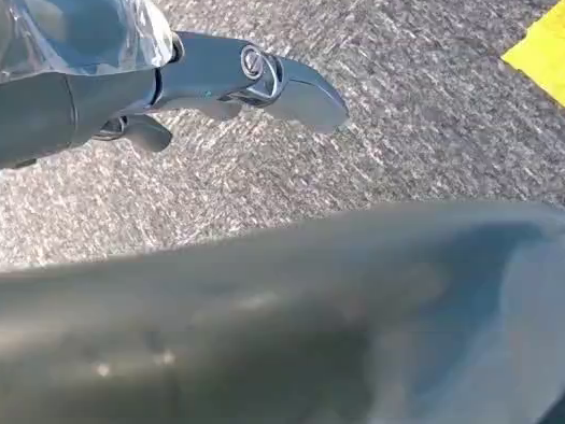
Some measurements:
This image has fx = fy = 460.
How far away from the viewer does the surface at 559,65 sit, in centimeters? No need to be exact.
50 centimeters.
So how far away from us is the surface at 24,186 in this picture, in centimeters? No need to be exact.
87 centimeters.
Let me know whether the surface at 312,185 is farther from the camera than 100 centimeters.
No.
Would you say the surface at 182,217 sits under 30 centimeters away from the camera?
No.
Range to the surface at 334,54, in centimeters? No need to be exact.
60 centimeters.
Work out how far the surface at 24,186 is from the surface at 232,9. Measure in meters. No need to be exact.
0.55 meters.
